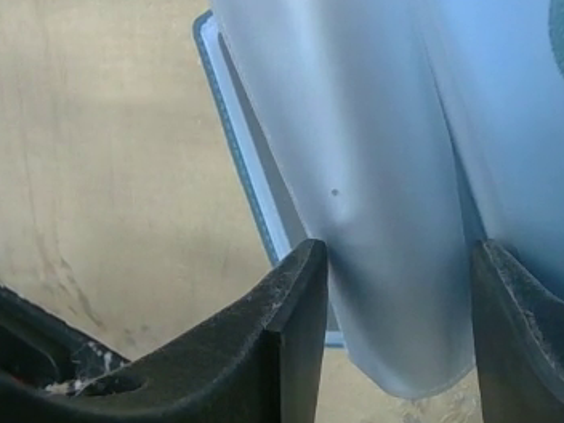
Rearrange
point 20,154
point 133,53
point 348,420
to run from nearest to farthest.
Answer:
point 348,420 < point 133,53 < point 20,154

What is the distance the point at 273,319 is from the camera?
0.10 meters

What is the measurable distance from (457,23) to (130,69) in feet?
0.53

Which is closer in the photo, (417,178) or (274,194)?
(417,178)

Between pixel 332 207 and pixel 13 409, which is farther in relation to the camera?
pixel 332 207

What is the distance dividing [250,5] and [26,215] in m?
0.27

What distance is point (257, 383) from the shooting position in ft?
0.27

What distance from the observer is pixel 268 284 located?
0.12m

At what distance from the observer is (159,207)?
10.58 inches

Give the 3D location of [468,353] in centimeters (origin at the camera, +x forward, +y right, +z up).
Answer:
(14.5, 4.0, -3.0)

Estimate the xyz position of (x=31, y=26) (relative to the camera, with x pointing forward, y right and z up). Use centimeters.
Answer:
(30.2, -10.1, 7.6)

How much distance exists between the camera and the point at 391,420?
0.20 m

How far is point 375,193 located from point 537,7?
0.05m

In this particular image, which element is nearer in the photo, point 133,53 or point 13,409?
point 13,409

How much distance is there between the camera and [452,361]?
14.4 cm

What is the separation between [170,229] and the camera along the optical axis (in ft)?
0.88

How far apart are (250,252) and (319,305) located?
0.345 ft

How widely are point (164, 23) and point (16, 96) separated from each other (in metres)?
0.14

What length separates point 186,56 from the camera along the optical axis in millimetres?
223

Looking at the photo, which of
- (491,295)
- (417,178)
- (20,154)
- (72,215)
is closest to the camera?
(491,295)

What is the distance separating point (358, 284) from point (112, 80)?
0.16 m

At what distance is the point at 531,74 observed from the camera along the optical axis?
0.10 metres

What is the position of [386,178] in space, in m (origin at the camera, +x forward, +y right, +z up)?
(0.133, 0.020, 0.006)
